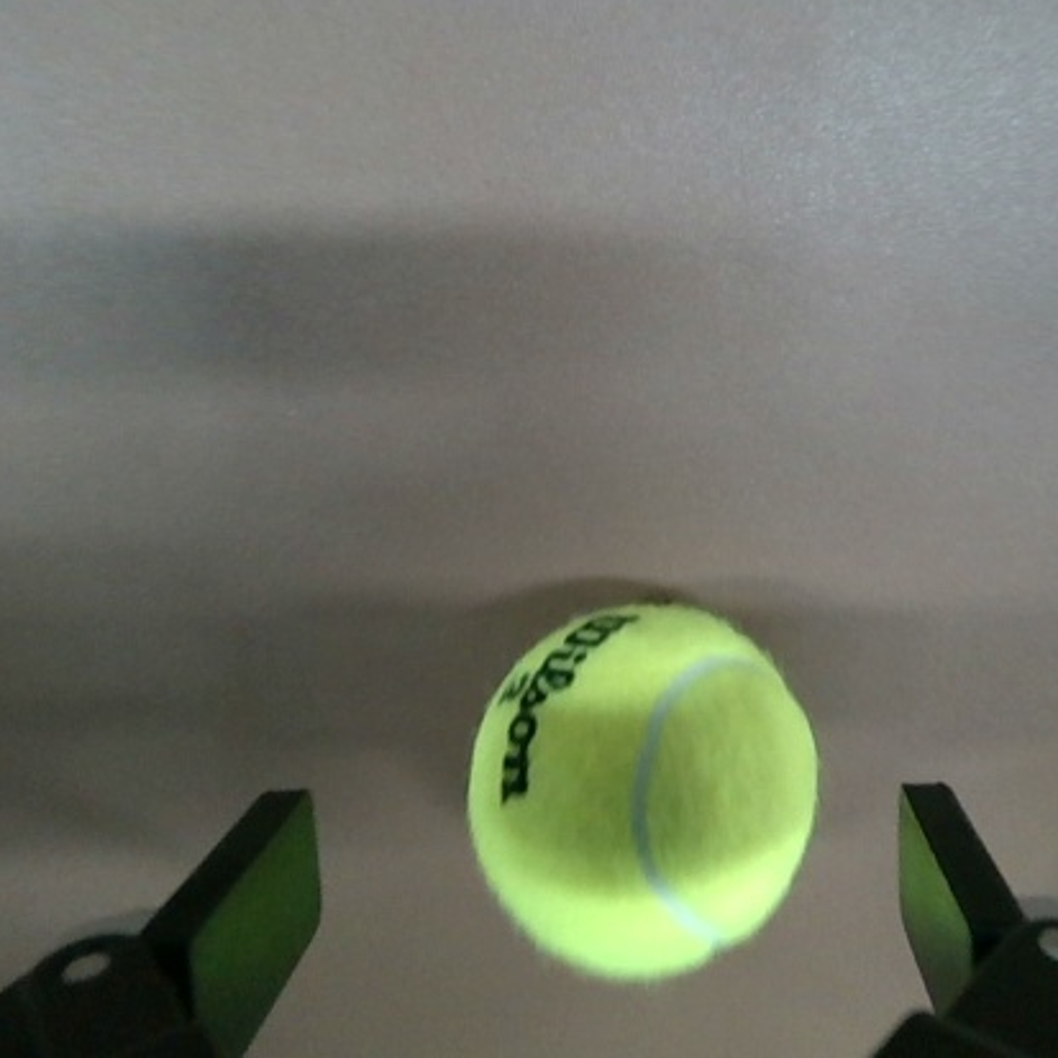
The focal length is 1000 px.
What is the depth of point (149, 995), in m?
0.099
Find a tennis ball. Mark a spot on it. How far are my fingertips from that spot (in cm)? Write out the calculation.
Where the fingertips would meet: pixel (609, 808), depth ~ 16.4 cm
Tennis ball: pixel (644, 774), depth ~ 16.0 cm
Forward = object depth - fingertip depth = 16.0 - 16.4 = -0.4 cm
Right of the fingertips ~ 0.6 cm
Down from the fingertips ~ -0.7 cm
Total distance = sqrt(forward**2 + right**2 + down**2) = sqrt((-0.4)**2 + 0.6**2 + (-0.7)**2) = 1.0 cm
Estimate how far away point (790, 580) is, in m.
0.214
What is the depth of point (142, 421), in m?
0.202
